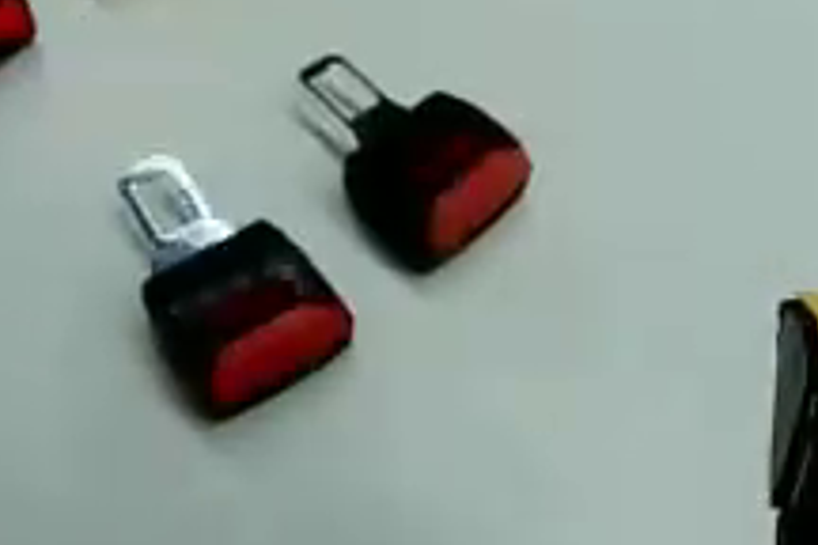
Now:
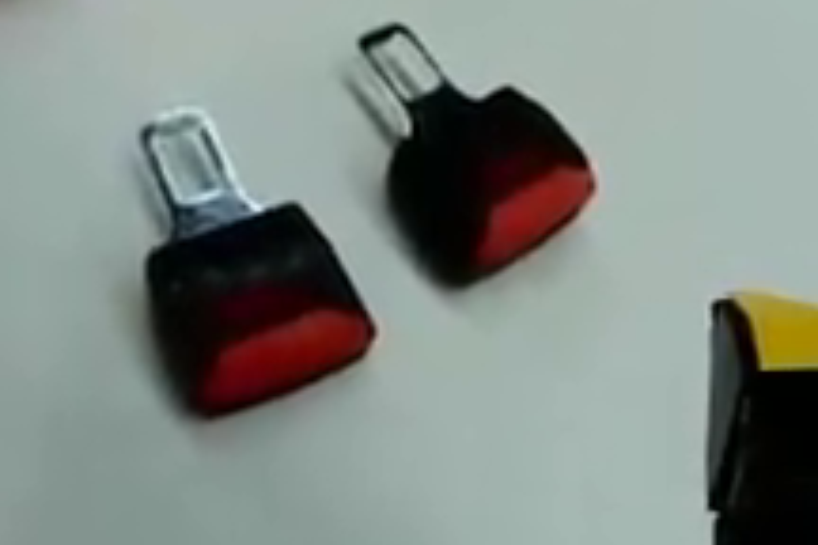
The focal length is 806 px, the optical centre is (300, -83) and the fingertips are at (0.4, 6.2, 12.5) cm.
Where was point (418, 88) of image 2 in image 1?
[358, 107]
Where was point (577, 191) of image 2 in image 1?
[516, 174]
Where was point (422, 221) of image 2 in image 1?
[380, 220]
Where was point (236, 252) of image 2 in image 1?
[220, 271]
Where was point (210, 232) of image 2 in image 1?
[192, 257]
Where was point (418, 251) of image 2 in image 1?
[381, 246]
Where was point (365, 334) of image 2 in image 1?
[346, 324]
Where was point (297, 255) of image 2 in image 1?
[273, 264]
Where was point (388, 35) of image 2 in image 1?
[325, 66]
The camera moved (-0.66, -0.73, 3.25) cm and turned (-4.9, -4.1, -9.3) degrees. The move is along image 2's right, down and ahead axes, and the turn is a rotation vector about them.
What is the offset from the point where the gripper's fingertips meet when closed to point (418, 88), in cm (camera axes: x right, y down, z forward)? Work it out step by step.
Same point in image 1: (358, 107)
Lens distortion: small
Corrected for the turn = (358, 107) rotated by (4.9, 4.1, 9.3) degrees = (389, 48)
Disparity in y = 48 − 88 = -40 px
Pixels from centre = 48 − (-83) = 131 px
Depth = (focal length × move down − pixels from centre × move ahead) / disparity = (806 × (-0.73) − 131 × 3.25) / (-40) = (-588.38 − 425.75) / (-40) = -1014.13 / (-40) = 25.4 cm
Right of the camera ≈ 3.8 cm
Down from the camera ≈ 5.5 cm
Offset = (right, down, depth) − fingertips = (3.8, 5.5, 25.4) − (0.4, 6.2, 12.5) = (3.4, -0.7, 12.9) cm
Is that point where the fingertips would close? no
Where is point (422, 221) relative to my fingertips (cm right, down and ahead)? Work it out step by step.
Same point in image 1: (380, 220)
Lens distortion: significant, but it mostly cancels in the depth
Corrected for the turn = (380, 220) rotated by (4.9, 4.1, 9.3) degrees = (392, 159)
Disparity in y = 159 − 221 = -62 px
Pixels from centre = 159 − (-83) = 242 px
Depth = (focal length × move down − pixels from centre × move ahead) / disparity = (806 × (-0.73) − 242 × 3.25) / (-62) = (-588.38 − 786.5) / (-62) = -1374.88 / (-62) = 22.2 cm
Right of the camera ≈ 3.6 cm
Down from the camera ≈ 8.9 cm
Offset = (right, down, depth) − fingertips = (3.6, 8.9, 22.2) − (0.4, 6.2, 12.5) = (3.2, 2.7, 9.7) cm
Is that point where the fingertips would close? no
